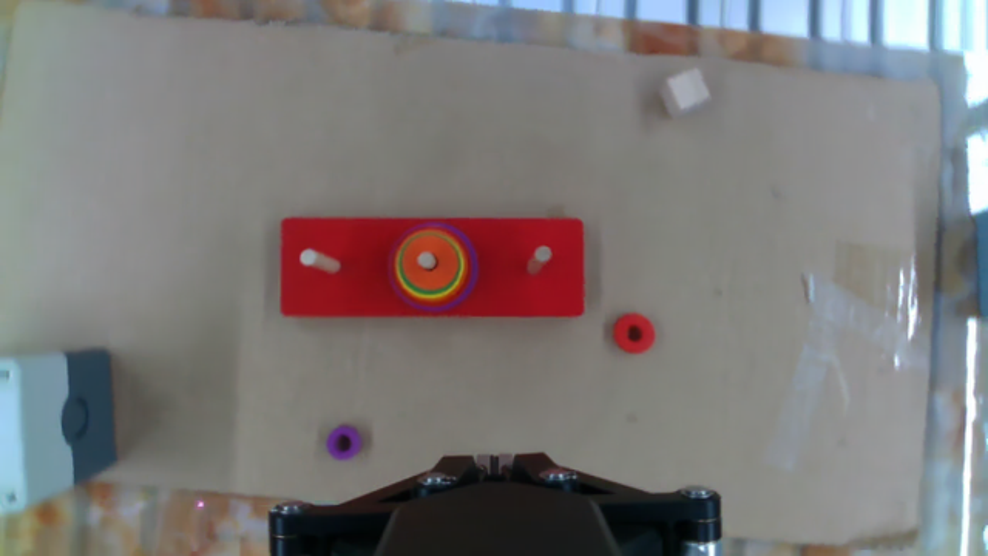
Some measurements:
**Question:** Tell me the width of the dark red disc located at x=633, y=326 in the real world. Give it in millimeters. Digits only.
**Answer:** 25

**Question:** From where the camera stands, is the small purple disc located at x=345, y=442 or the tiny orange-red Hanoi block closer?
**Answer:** tiny orange-red Hanoi block

